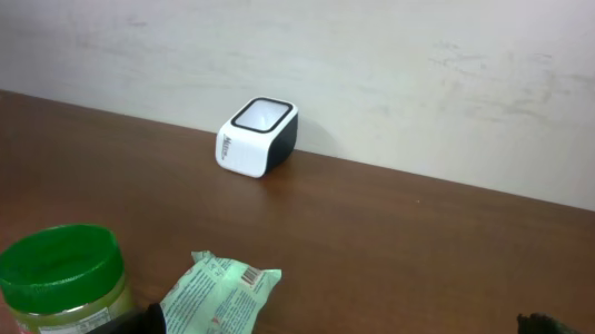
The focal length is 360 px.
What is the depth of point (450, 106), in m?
0.557
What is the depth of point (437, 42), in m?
0.523
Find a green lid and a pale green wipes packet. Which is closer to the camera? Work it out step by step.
Green lid: pixel (60, 268), depth ≈ 20.6 cm
Pale green wipes packet: pixel (212, 302), depth ≈ 27.1 cm
Depths: 20.6 < 27.1
Closer to the camera: green lid
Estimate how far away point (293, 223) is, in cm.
44.8
